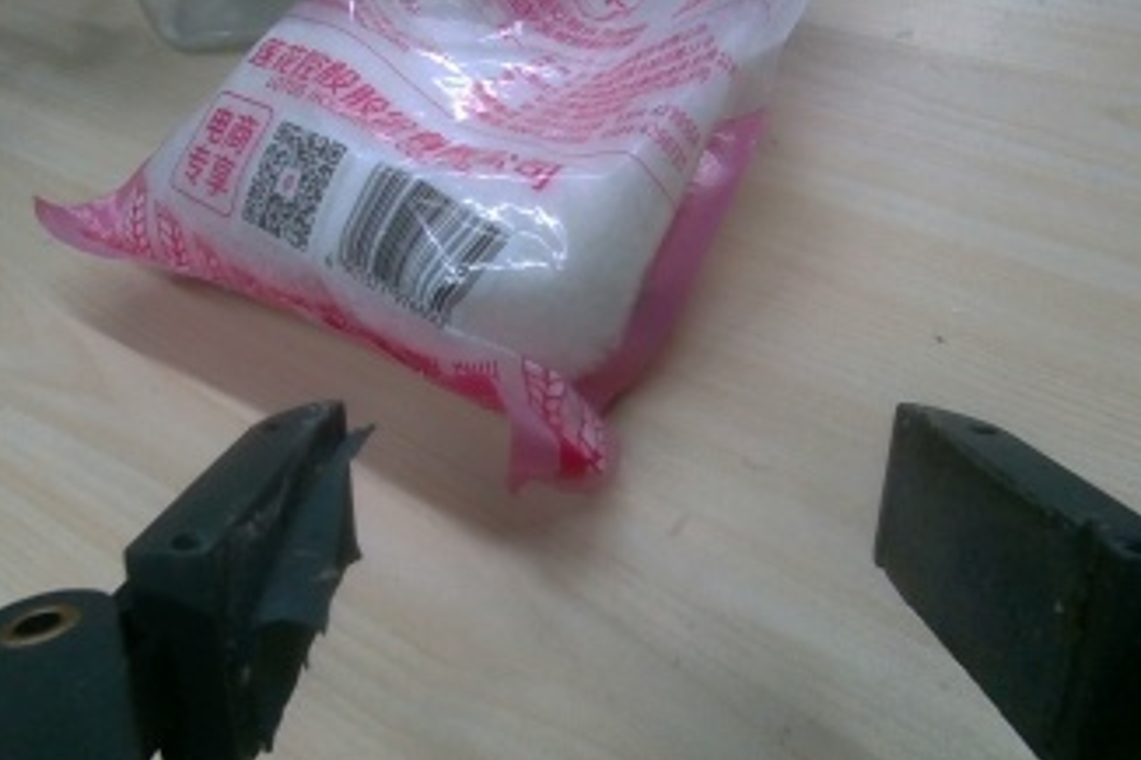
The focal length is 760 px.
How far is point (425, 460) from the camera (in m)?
0.161
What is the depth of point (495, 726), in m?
0.130
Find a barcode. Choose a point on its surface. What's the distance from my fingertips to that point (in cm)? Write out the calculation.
Where the fingertips would meet: at (604, 436), depth ≈ 11.2 cm
Barcode: at (418, 243), depth ≈ 13.4 cm
Forward = object depth − fingertip depth = 13.4 − 11.2 = 2.2 cm
Right of the fingertips ≈ -3.1 cm
Down from the fingertips ≈ -3.3 cm
Total distance = √(forward² + right² + down²) = √(2.2² + (-3.1)² + (-3.3)²) = 5.0 cm
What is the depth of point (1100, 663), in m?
0.066
